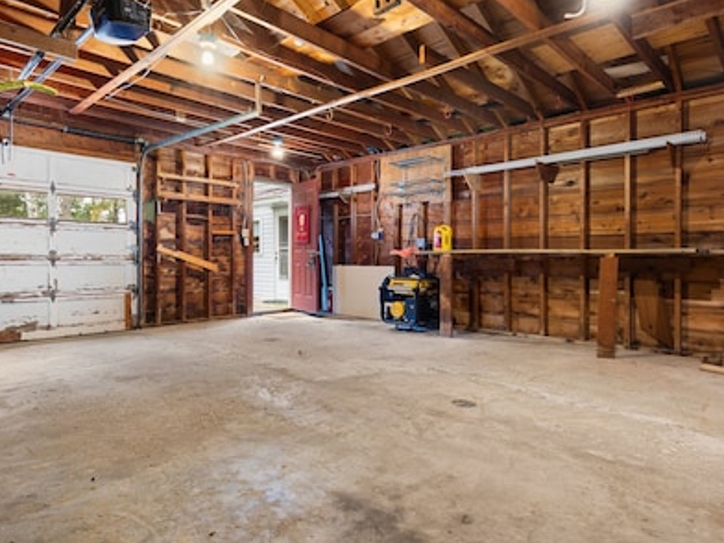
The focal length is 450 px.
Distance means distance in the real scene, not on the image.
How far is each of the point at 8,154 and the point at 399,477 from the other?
6.20 metres

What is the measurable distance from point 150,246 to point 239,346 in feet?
9.20

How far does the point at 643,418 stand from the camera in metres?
3.20

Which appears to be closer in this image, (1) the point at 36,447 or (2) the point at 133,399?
(1) the point at 36,447

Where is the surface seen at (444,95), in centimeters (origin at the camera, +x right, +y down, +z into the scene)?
(90, -205, 535)

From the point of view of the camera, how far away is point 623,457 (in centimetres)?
257

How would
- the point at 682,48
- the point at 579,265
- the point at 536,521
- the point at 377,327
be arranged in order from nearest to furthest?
the point at 536,521 → the point at 682,48 → the point at 579,265 → the point at 377,327

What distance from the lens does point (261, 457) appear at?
2.35 meters

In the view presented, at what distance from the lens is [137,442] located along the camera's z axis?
247 cm

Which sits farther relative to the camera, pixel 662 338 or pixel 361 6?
pixel 662 338

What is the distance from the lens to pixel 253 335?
6197mm

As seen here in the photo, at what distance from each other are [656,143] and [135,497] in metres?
5.95

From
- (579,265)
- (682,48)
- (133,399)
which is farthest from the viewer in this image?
(579,265)

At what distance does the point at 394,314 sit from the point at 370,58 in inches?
139

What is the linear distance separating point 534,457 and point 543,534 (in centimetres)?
71

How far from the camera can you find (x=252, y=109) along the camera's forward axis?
531 cm

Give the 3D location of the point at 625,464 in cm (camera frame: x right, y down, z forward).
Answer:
(129, 96, 248)

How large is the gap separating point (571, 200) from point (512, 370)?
273 centimetres

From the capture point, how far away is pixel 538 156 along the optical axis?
6.25m

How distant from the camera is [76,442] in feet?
7.98

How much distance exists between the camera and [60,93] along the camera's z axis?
450cm

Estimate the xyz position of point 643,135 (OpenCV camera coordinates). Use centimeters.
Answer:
(320, -159, 565)

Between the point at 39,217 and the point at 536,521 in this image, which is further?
the point at 39,217
